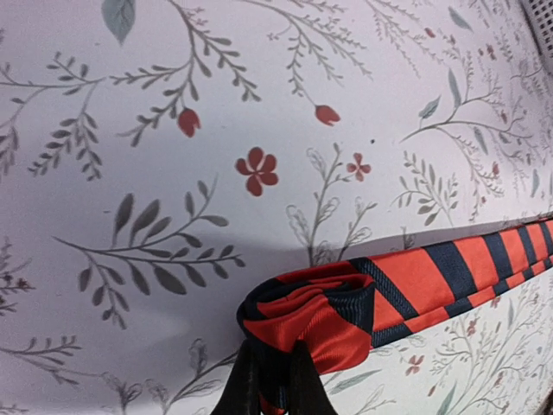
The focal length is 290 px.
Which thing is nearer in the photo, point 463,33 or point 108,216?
point 108,216

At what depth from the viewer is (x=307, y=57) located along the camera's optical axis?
11.7 cm

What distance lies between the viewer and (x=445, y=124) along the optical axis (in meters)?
0.148

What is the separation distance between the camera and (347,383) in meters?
0.120

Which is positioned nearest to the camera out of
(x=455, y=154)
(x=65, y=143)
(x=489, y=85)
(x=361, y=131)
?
(x=65, y=143)

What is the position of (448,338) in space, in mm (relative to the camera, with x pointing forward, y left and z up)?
(146, -107, -83)

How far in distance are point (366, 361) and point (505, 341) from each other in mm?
167

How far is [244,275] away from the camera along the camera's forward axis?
105 millimetres

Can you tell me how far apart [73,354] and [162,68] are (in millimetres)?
112

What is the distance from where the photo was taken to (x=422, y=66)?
0.144 metres

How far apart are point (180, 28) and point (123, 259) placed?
90 mm

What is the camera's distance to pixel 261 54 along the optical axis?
0.110 meters

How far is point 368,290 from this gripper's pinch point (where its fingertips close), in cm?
3.9

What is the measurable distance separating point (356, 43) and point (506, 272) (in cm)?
17.6

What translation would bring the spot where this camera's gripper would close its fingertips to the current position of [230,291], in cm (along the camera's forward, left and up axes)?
(1.0, 1.6, 2.0)

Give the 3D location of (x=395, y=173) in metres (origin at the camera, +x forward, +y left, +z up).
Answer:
(0.131, -0.057, 0.014)

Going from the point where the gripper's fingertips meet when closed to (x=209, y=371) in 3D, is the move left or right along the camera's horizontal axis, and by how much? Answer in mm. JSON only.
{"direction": "left", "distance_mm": 25}

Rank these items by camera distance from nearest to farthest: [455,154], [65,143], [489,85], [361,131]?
[65,143] < [361,131] < [455,154] < [489,85]

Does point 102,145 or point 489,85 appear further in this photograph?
point 489,85

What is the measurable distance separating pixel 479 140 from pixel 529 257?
0.108m

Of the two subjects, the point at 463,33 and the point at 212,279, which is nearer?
the point at 212,279

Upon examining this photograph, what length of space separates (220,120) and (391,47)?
0.344 ft

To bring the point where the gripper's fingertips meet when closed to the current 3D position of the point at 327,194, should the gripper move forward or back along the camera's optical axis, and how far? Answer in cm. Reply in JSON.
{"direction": "forward", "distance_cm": 2.5}

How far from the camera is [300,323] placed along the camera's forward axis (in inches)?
3.26

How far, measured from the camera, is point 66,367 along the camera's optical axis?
0.262 feet

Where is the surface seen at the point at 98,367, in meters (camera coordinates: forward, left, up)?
(0.085, 0.065, -0.061)

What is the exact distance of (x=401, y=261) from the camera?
0.124 m
